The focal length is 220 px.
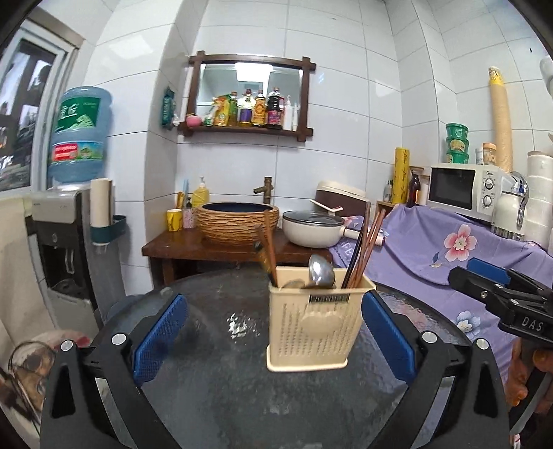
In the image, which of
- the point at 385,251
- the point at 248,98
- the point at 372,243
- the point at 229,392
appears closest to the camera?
the point at 229,392

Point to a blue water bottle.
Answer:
[80, 134]

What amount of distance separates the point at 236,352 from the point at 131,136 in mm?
897

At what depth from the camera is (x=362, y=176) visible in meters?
1.306

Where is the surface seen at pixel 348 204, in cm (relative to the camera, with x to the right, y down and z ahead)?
(36.3, -10.3, 106.4)

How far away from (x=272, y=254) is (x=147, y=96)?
3.017 feet

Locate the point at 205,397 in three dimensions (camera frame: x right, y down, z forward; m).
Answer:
(-0.097, 0.236, 0.217)

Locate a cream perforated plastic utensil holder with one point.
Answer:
(309, 318)

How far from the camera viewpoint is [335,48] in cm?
109.0

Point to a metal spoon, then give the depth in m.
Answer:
(320, 270), 0.309 m

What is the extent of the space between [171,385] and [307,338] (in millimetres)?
214

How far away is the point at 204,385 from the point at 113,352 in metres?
0.262

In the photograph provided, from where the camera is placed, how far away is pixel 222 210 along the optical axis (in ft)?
3.653

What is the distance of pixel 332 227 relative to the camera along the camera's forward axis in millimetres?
859

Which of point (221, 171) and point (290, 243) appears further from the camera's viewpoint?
point (221, 171)

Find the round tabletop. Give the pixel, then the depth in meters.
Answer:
(219, 382), 0.249 meters

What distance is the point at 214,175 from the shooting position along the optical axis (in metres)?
1.188

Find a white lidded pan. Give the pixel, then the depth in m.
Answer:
(313, 228), 0.852 m

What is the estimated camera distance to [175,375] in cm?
24.5

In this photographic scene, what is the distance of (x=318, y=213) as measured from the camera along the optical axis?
103.4 cm

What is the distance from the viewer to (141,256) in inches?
32.65

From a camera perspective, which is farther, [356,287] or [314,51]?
[314,51]

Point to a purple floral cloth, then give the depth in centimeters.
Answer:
[453,247], 67.2 centimeters
